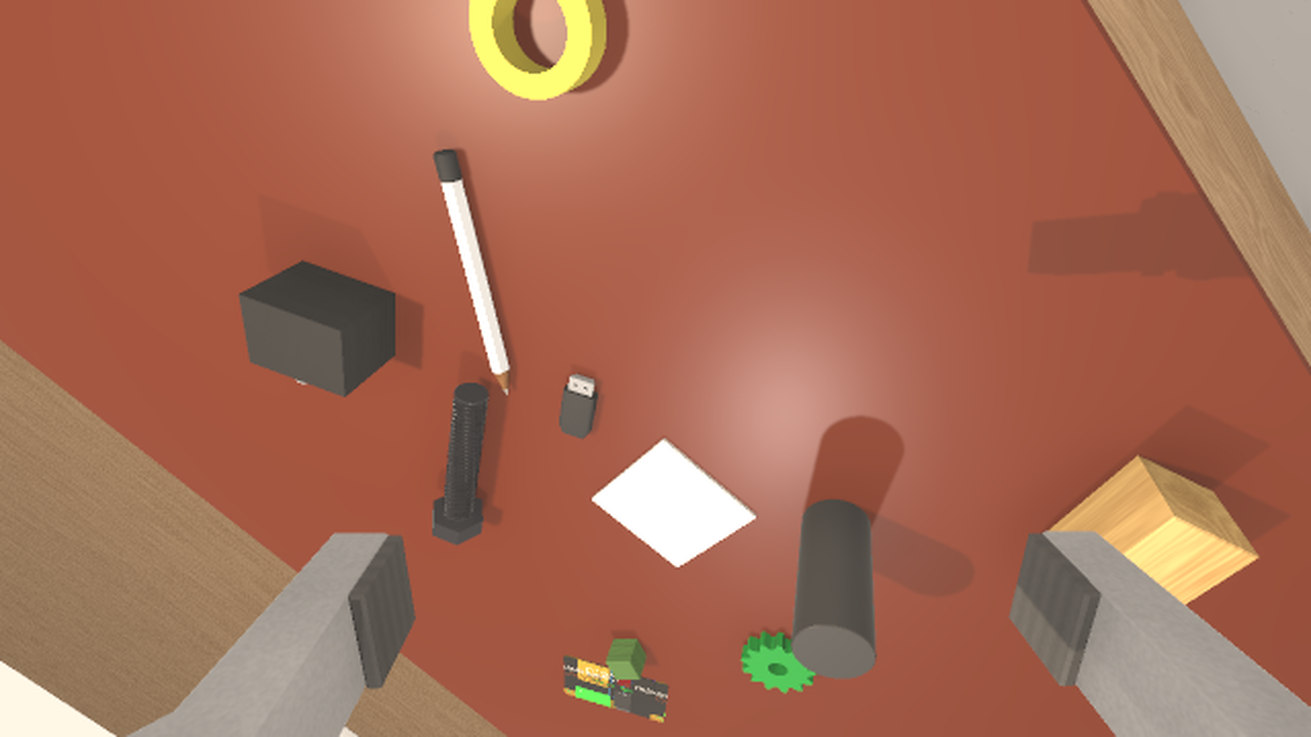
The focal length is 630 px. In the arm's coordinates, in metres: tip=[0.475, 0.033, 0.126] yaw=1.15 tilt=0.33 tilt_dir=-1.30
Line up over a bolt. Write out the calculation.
Bolt: pixel (461, 467)
Where the gripper would land: (797, 200)
Error right in the picture ≈ -0.177 m
Error up in the picture ≈ -0.171 m
Picture right, in the arm's axes = (cos(yaw), sin(yaw)) = (cos(1.15), sin(1.15)) = (0.408, 0.913)
Picture up, in the arm's axes = (-sin(yaw), cos(yaw)) = (-0.913, 0.408)
Move = error right × picture right + error up × picture up = -0.177 × (0.408, 0.913) + (-0.171) × (-0.913, 0.408) = (0.084, -0.231) m
New position = tip + move = (0.475, 0.033) + (0.084, -0.231) = (0.559, -0.198) m
Length of the move = √(0.084² + (-0.231)²) = 0.246 m
Lined up already (within 0.02 m)? 0.246 ≥ 0.02, so no
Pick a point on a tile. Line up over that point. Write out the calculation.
Tile: pixel (672, 504)
Where the gripper would land: (797, 200)
Error right in the picture ≈ -0.052 m
Error up in the picture ≈ -0.191 m
Picture right, in the arm's axes = (cos(yaw), sin(yaw)) = (cos(1.15), sin(1.15)) = (0.408, 0.913)
Picture up, in the arm's axes = (-sin(yaw), cos(yaw)) = (-0.913, 0.408)
Move = error right × picture right + error up × picture up = -0.052 × (0.408, 0.913) + (-0.191) × (-0.913, 0.408) = (0.153, -0.125) m
New position = tip + move = (0.475, 0.033) + (0.153, -0.125) = (0.628, -0.092) m
Length of the move = √(0.153² + (-0.125)²) = 0.198 m
Lined up already (within 0.02 m)? 0.198 ≥ 0.02, so no
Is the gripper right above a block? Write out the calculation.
Block: pixel (1164, 529)
Where the gripper would land: (797, 200)
Error right in the picture ≈ 0.168 m
Error up in the picture ≈ -0.113 m
Picture right, in the arm's axes = (cos(yaw), sin(yaw)) = (cos(1.15), sin(1.15)) = (0.408, 0.913)
Picture up, in the arm's axes = (-sin(yaw), cos(yaw)) = (-0.913, 0.408)
Move = error right × picture right + error up × picture up = 0.168 × (0.408, 0.913) + (-0.113) × (-0.913, 0.408) = (0.172, 0.107) m
New position = tip + move = (0.475, 0.033) + (0.172, 0.107) = (0.647, 0.140) m
Length of the move = √(0.172² + 0.107²) = 0.203 m
Lined up (within 0.02 m)? 0.203 ≥ 0.02, so no
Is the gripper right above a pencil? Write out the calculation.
Pencil: pixel (472, 261)
Where the gripper would land: (797, 200)
Error right in the picture ≈ -0.157 m
Error up in the picture ≈ -0.041 m
Picture right, in the arm's axes = (cos(yaw), sin(yaw)) = (cos(1.15), sin(1.15)) = (0.408, 0.913)
Picture up, in the arm's axes = (-sin(yaw), cos(yaw)) = (-0.913, 0.408)
Move = error right × picture right + error up × picture up = -0.157 × (0.408, 0.913) + (-0.041) × (-0.913, 0.408) = (-0.027, -0.160) m
New position = tip + move = (0.475, 0.033) + (-0.027, -0.160) = (0.448, -0.127) m
Length of the move = √((-0.027)² + (-0.160)²) = 0.162 m
Lined up (within 0.02 m)? 0.162 ≥ 0.02, so no
